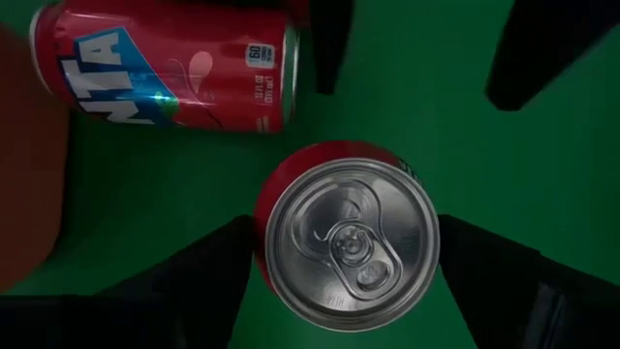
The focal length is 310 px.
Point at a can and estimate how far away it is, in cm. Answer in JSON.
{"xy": [347, 226], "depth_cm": 9.8}
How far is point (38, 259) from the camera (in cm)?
18.4
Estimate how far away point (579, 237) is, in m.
0.232
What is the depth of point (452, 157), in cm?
21.9
